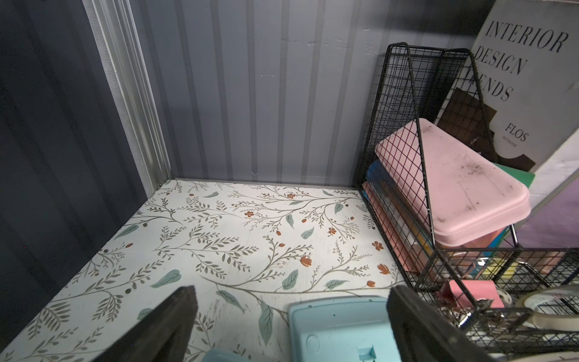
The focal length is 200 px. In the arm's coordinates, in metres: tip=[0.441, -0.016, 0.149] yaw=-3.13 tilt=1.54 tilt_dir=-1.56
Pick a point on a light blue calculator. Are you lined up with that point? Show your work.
Light blue calculator: pixel (339, 329)
Going straight down, the gripper lands: below the picture
Error right in the picture ≈ 0.047 m
Error up in the picture ≈ 0.041 m
Picture right, in the arm's axes = (cos(yaw), sin(yaw)) = (cos(-3.13), sin(-3.13)) = (-1.000, -0.012)
Picture up, in the arm's axes = (-sin(yaw), cos(yaw)) = (0.012, -1.000)
Move = error right × picture right + error up × picture up = 0.047 × (-1.000, -0.012) + 0.041 × (0.012, -1.000) = (-0.047, -0.042) m
Goal = tip + move = (0.441, -0.016) + (-0.047, -0.042) = (0.394, -0.058) m
Length of the move = √((-0.047)² + (-0.042)²) = 0.063 m
Lined up (within 0.02 m)? 0.063 ≥ 0.02, so no
